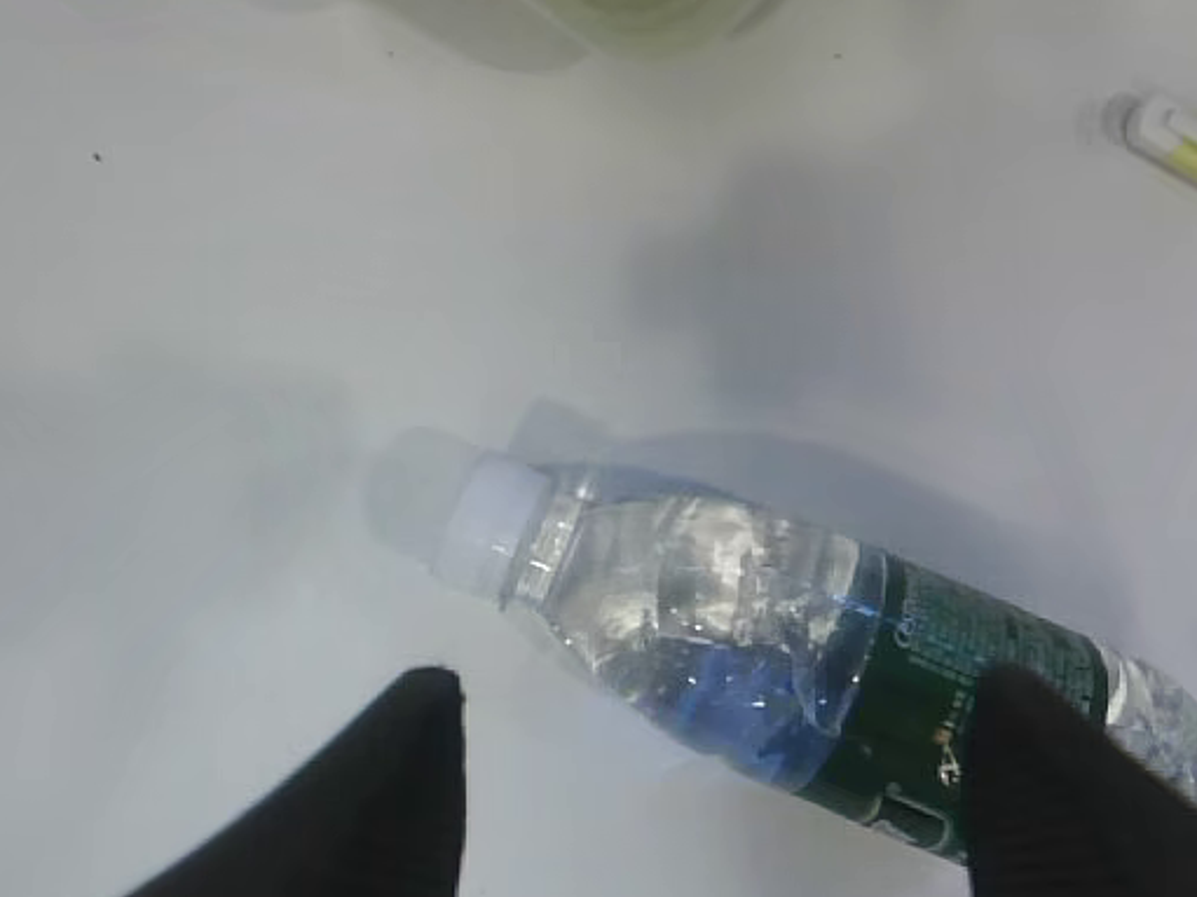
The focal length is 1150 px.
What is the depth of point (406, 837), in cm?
9.7
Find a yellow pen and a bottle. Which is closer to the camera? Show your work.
Yellow pen: pixel (1167, 132), depth ≈ 31.8 cm
Bottle: pixel (781, 645), depth ≈ 24.9 cm
Comparison: 24.9 < 31.8
Closer: bottle
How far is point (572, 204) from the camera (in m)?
0.310
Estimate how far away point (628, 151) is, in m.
0.313
